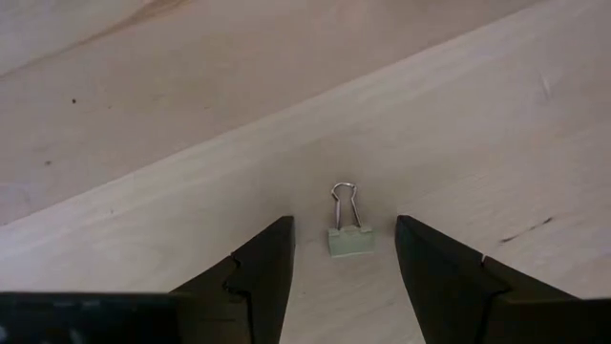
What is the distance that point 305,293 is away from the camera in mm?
115

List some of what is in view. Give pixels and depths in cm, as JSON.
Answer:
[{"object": "pale green binder clip", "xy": [348, 234], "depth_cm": 11.3}]

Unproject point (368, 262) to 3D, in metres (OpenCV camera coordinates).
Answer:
(0.022, 0.032, 0.114)

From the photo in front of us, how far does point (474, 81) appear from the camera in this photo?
4.37 inches

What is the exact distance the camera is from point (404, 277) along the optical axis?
8.3cm

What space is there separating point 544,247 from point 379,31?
100mm

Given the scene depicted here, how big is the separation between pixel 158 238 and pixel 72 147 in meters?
0.05

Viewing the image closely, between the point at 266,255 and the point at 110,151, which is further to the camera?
the point at 110,151

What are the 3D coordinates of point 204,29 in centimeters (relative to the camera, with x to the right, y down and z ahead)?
(-3.7, -5.2, 11.0)

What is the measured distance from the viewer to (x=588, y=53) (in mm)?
110

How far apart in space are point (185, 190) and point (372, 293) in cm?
7.9

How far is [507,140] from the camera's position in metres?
0.11

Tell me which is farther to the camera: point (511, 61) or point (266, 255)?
point (511, 61)

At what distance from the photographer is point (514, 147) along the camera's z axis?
0.11 metres

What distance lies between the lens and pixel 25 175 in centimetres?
11.3

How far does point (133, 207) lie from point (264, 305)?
2.99 inches

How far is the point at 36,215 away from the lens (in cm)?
11.4
